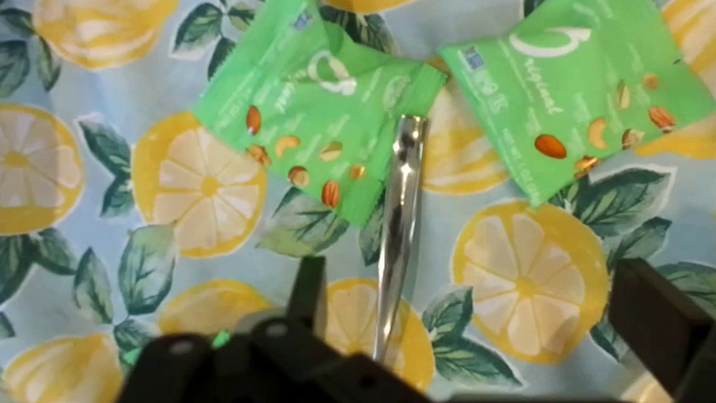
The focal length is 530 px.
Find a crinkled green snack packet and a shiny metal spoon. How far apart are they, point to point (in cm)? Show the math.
Crinkled green snack packet: at (312, 111), depth ~ 25.5 cm
Shiny metal spoon: at (397, 234), depth ~ 27.3 cm
Offset across the image ~ 7.2 cm
Depth offset = 27.3 - 25.5 = 1.8 cm
Total distance = sqrt(offset across the image**2 + depth offset**2) = sqrt(7.2**2 + 1.8**2) = 7.4 cm
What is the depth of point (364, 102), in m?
0.252
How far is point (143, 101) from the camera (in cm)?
28.4
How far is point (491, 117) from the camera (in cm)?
24.4
